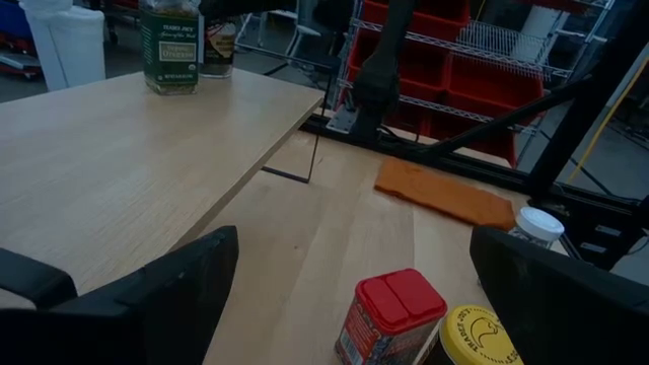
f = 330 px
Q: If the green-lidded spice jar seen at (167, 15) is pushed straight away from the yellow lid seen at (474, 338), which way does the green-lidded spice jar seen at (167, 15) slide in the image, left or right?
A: left
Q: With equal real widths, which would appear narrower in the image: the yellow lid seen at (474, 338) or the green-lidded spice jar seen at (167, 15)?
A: the green-lidded spice jar
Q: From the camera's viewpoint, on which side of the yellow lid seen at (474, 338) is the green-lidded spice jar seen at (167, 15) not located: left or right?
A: right
